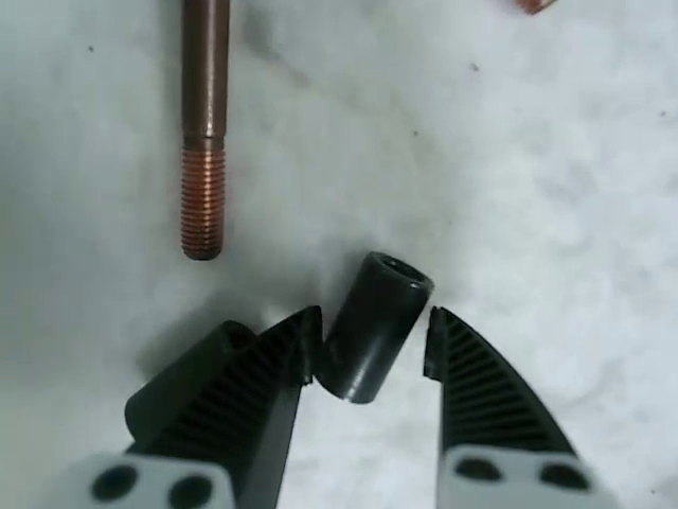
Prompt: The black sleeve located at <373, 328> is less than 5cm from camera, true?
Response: No

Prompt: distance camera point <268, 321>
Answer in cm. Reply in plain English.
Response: Roughly 11.9cm.

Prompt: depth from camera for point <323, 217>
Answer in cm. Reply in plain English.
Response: Roughly 11.2cm.

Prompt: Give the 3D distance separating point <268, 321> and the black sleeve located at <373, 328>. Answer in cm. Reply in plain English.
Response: About 2.7cm, straight-line.

